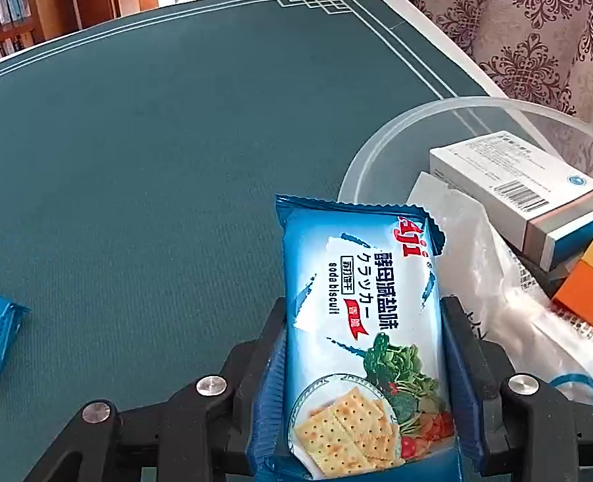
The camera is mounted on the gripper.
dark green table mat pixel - <104, 168>
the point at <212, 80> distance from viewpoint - 30.1cm
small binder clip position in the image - can't see any small binder clip
